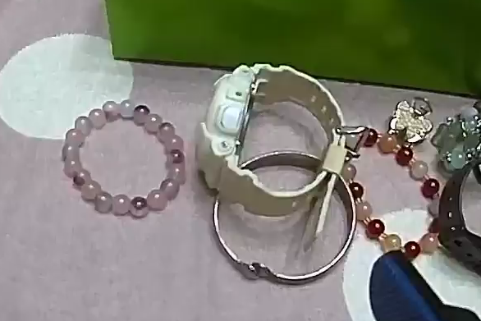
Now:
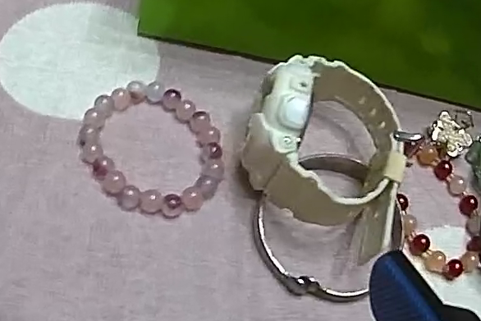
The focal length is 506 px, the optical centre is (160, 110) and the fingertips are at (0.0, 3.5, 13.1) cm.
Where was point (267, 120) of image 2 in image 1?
[207, 128]
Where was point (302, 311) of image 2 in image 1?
[256, 294]
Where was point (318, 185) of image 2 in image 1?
[254, 182]
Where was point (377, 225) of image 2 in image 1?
[320, 213]
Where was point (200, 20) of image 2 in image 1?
[170, 41]
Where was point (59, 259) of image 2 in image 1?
[47, 257]
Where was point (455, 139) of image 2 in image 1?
[414, 126]
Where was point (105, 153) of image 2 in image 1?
[83, 166]
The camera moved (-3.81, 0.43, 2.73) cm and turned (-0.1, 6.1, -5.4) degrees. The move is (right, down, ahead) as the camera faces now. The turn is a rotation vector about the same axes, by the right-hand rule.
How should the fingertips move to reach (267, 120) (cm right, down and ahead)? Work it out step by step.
Same point in image 1: (207, 128)
Lens distortion: small
Without the rotation = (207, 128) rotated by (0.1, -6.1, 5.4) degrees = (151, 129)
Parallax in x = 151 - 267 = -116 px
Pixels from centre = 151 - 160 = -9 px
Depth = (focal length · move right - pixels from centre · move ahead) / parallax = (506 · (-3.81) - (-9) · 2.73) / (-116) = (-1927.86 - (-24.57)) / (-116) = -1903.29 / (-116) = 16.4 cm
Right of the camera = (x - centre x) · depth / focal length = (267 - 160) · 16.4 / 506 = 3.5 cm
Down from the camera = (y - centre y) · depth / focal length = (120 - 110) · 16.4 / 506 = 0.3 cm
Offset = (right, down, depth) - fingertips = (3.5, 0.3, 16.4) - (0.0, 3.5, 13.1) = (3.5, -3.2, 3.3) cm
Between the fingers? no
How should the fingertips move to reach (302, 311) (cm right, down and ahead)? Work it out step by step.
Same point in image 1: (256, 294)
Lens distortion: noticeable, but triangulation still works here
Without the rotation = (256, 294) rotated by (0.1, -6.1, 5.4) degrees = (184, 296)
Parallax in x = 184 - 302 = -118 px
Pixels from centre = 184 - 160 = 24 px
Depth = (focal length · move right - pixels from centre · move ahead) / parallax = (506 · (-3.81) - 24 · 2.73) / (-118) = (-1927.86 - 65.52) / (-118) = -1993.38 / (-118) = 16.9 cm
Right of the camera ≈ 5.2 cm
Down from the camera ≈ 7.3 cm
Offset = (right, down, depth) - fingertips = (5.2, 7.3, 16.9) - (0.0, 3.5, 13.1) = (5.2, 3.8, 3.8) cm
Between the fingers? no
